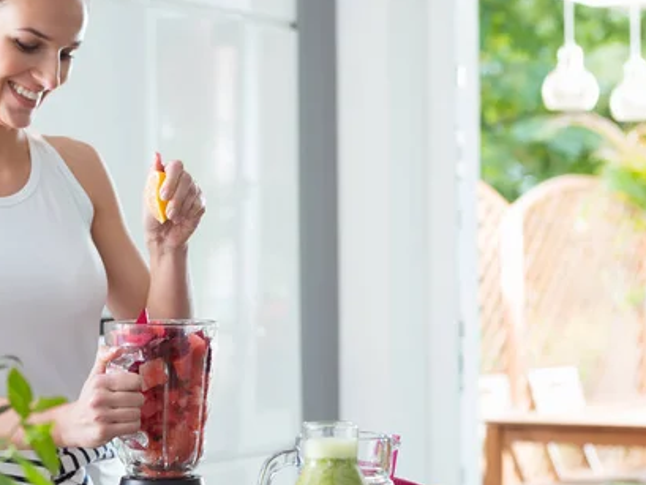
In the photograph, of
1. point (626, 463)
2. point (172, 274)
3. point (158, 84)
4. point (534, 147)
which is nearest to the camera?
point (172, 274)

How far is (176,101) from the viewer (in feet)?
11.1

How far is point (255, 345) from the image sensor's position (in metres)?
3.65

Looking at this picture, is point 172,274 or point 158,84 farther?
point 158,84

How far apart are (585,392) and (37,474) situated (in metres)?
9.00

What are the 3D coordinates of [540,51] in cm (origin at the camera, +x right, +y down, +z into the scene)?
(173, -152, 1139)

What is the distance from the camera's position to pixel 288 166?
3.75m

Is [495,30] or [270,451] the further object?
[495,30]

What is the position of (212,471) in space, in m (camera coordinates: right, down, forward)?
(-0.27, 0.55, 3.46)

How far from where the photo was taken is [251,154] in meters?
3.63

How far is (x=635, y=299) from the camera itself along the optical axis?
31.8 ft

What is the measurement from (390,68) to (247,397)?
3.13 ft

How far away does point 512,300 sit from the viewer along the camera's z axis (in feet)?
25.5

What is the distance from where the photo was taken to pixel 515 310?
7.74m

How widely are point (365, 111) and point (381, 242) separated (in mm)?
353

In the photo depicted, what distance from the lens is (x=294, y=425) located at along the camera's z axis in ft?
12.3

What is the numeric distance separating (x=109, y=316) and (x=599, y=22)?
9956mm

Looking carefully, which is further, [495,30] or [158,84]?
[495,30]

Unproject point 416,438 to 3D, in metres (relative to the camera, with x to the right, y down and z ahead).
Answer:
(0.25, 0.53, 3.88)

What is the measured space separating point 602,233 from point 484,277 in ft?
5.90

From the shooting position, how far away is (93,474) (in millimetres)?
1712

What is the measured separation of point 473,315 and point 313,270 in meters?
0.51

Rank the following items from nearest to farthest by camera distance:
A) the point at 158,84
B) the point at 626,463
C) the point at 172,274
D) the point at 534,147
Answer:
the point at 172,274 → the point at 158,84 → the point at 626,463 → the point at 534,147
